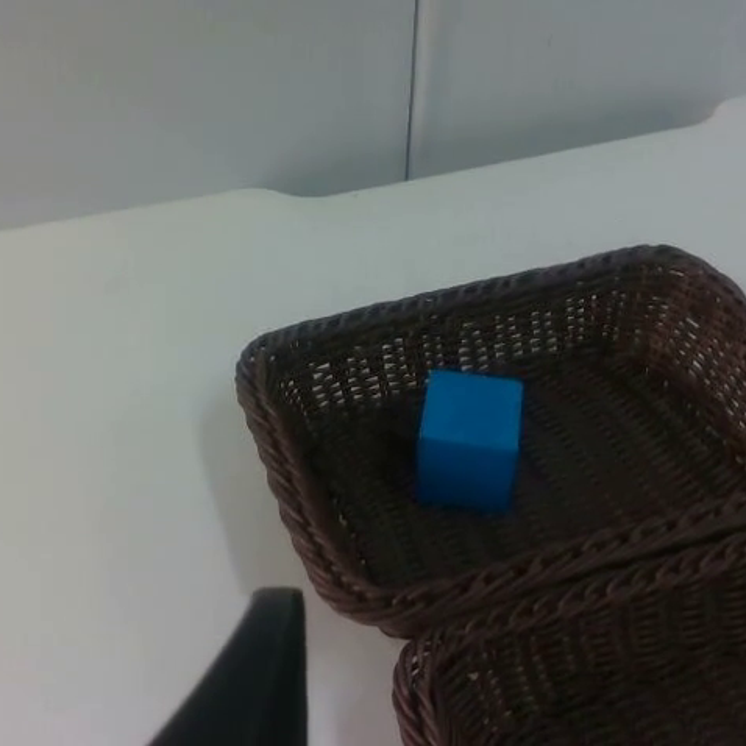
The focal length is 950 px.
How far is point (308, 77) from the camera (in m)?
0.693
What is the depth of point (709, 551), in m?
0.433
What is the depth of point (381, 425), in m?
0.548
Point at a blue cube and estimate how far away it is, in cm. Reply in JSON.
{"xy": [472, 419], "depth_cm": 47.8}
